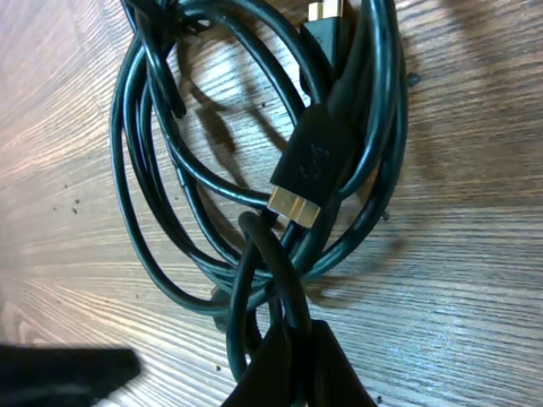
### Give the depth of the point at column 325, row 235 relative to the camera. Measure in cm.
11

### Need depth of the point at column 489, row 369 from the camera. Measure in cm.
11

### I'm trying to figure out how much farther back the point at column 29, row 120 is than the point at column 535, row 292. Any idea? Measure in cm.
24

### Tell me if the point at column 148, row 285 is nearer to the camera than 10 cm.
no

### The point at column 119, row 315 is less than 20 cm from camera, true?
no

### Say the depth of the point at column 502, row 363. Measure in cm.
11

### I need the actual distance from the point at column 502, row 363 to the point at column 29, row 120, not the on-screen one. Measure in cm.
38

